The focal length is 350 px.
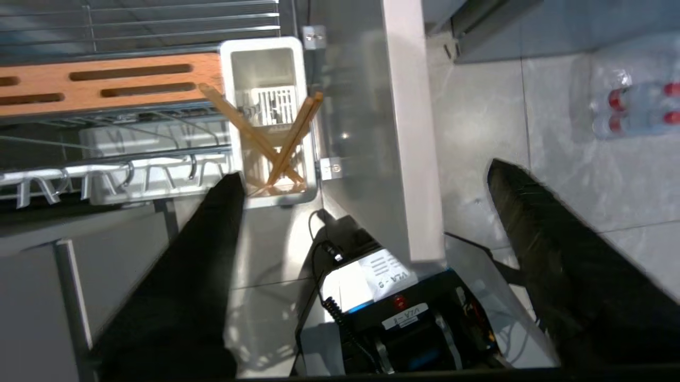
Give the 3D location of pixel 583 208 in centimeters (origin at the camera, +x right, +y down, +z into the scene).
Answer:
(71.8, 3.4, 98.7)

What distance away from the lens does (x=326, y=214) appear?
3.008ft

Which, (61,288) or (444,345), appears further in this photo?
(444,345)

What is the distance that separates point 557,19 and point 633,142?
541 millimetres

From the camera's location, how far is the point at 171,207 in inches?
33.49

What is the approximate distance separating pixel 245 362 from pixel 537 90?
110.8cm

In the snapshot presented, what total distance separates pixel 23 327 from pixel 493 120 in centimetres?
102.3

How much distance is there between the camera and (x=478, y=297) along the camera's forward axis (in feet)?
2.346

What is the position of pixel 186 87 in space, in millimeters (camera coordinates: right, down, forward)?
(-149, -108, 337)

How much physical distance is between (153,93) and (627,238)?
1.265 m

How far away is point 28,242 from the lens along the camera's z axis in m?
0.421

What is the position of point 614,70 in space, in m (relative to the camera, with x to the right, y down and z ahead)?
(0.720, -0.330, 0.873)

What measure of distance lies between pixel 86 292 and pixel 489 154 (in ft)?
3.099

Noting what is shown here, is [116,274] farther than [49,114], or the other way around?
[116,274]

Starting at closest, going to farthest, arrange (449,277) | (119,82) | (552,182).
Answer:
(119,82) < (449,277) < (552,182)

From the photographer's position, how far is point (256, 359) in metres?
0.954

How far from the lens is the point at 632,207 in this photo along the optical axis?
992 mm

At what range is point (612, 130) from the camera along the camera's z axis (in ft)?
2.904

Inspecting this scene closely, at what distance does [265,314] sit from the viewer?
940 mm

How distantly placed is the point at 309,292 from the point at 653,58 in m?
1.029

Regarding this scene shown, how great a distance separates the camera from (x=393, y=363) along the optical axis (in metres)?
0.762

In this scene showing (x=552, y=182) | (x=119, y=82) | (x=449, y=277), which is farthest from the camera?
(x=552, y=182)

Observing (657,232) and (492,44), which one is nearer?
(492,44)
